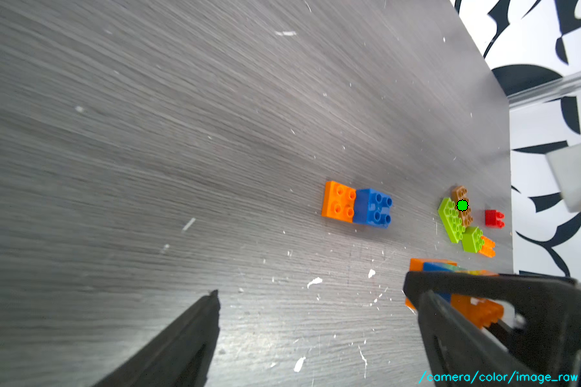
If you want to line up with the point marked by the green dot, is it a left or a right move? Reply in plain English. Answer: Confirmed: right.
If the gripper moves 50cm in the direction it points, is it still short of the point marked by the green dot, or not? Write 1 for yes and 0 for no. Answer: 0
